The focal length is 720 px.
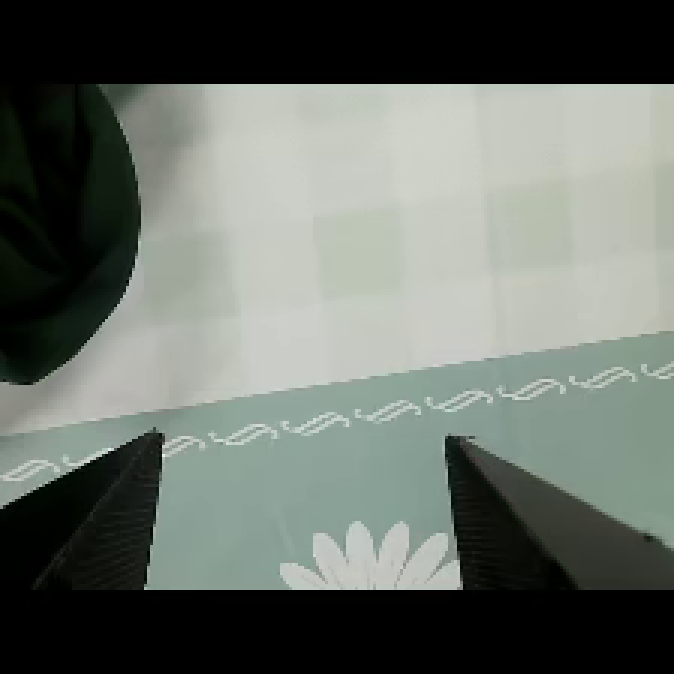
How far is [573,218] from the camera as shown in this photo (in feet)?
1.077

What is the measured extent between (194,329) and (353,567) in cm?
14.2

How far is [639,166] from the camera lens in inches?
12.80

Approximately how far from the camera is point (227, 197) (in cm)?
31.9

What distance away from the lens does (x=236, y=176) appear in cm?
31.7

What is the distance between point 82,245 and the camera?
0.932 ft

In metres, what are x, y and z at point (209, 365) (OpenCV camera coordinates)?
(-0.048, 0.008, 0.334)

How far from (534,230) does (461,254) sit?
35 millimetres

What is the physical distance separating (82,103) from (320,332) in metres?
0.138

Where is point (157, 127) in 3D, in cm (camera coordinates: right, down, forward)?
(-6.7, -9.5, 31.1)

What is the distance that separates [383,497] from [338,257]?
11.9cm

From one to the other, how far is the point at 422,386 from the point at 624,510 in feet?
0.402

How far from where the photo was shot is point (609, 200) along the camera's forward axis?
328 millimetres

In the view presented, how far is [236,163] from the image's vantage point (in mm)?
316

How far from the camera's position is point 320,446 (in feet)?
1.130

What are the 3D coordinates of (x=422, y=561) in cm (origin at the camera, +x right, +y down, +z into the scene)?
(5.4, 10.6, 36.0)

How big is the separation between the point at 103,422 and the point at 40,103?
14.3 centimetres

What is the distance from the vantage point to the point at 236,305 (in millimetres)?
329
